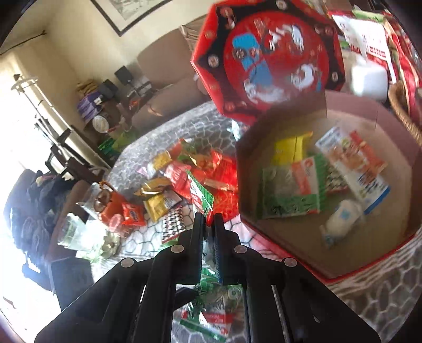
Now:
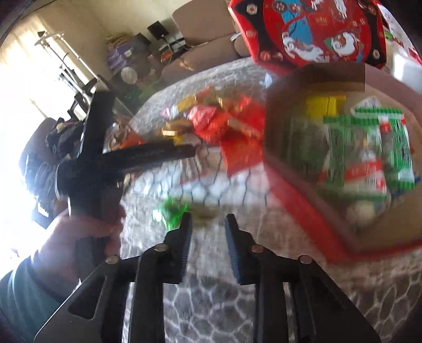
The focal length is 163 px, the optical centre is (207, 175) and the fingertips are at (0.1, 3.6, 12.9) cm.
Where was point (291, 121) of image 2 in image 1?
[262, 171]
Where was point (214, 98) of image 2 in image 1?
[187, 154]
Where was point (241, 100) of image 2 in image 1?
[213, 156]
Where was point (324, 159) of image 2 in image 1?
[295, 203]
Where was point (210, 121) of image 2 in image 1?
[187, 180]
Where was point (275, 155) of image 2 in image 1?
[252, 216]
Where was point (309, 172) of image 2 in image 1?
[283, 216]
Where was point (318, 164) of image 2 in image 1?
[290, 207]
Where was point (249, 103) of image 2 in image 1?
[220, 160]
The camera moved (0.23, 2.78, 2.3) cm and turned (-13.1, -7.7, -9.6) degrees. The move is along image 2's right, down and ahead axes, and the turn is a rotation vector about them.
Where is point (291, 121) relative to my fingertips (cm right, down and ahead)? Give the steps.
In image 1: (262, 171)
Lens distortion: too large to triangulate
Estimated depth ≈ 17.4 cm
Right of the camera ≈ 10.3 cm
Down from the camera ≈ -6.6 cm
From the fingertips = (right, down, depth) - fingertips = (10.3, -6.6, 17.4) - (0.1, 3.6, 12.9) = (10.2, -10.2, 4.5) cm
If I closed now, would that point be between the fingertips? no
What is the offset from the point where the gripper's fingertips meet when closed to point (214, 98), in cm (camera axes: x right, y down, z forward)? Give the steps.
In image 1: (187, 154)
Lens distortion: too large to triangulate
Estimated depth ≈ 28.4 cm
Right of the camera ≈ 1.4 cm
Down from the camera ≈ -14.6 cm
From the fingertips = (right, down, depth) - fingertips = (1.4, -14.6, 28.4) - (0.1, 3.6, 12.9) = (1.3, -18.2, 15.5) cm
If I closed now, would that point be between the fingertips? no
